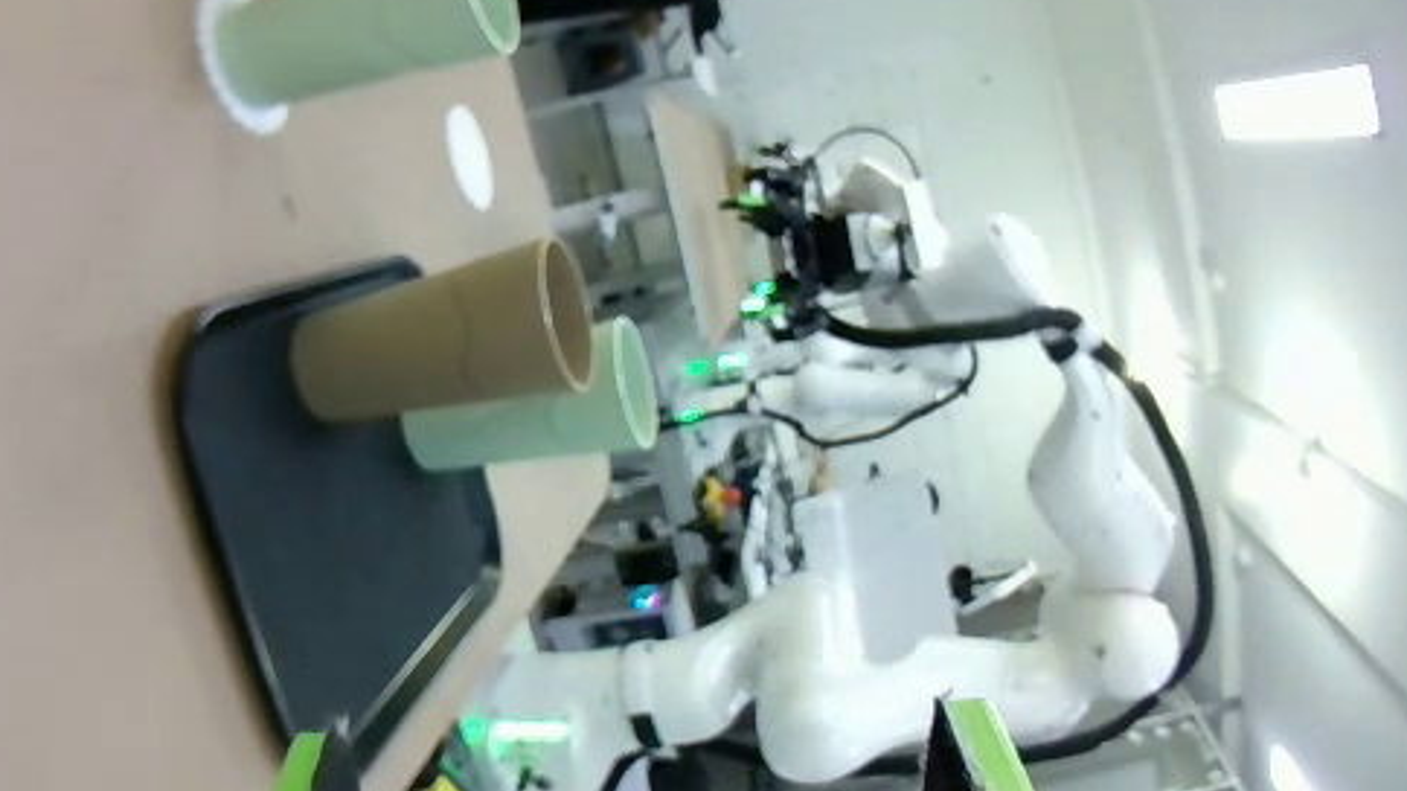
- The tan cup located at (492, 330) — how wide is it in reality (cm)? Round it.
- 7 cm
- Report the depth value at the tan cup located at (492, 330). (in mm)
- 546 mm
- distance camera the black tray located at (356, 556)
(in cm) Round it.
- 62 cm
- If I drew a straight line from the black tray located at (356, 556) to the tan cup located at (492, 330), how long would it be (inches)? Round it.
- 7 in
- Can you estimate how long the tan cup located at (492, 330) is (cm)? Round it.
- 17 cm
